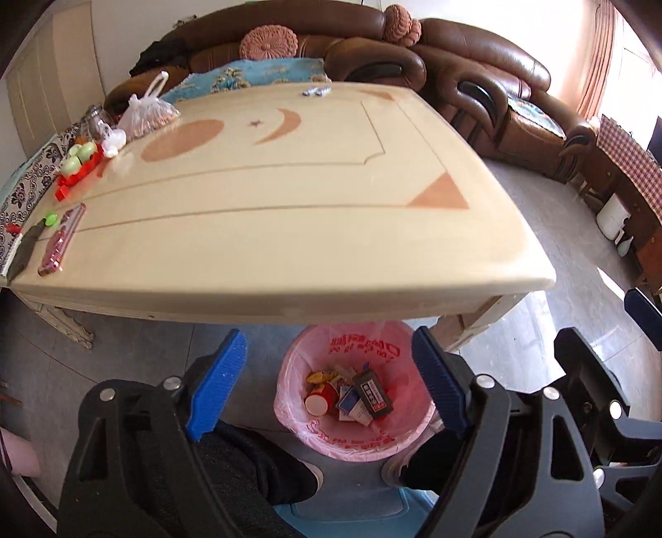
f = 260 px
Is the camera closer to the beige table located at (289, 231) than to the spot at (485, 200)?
Yes
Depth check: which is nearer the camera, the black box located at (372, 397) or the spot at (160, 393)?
spot at (160, 393)
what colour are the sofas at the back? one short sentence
The sofas are brown.
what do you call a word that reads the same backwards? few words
A palindrome
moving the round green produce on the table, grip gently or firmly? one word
Gently
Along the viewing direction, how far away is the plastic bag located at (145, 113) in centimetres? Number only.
46.7
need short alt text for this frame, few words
Two grippers above a pink-lined bin by a table
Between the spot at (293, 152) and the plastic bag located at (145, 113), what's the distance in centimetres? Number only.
52.1
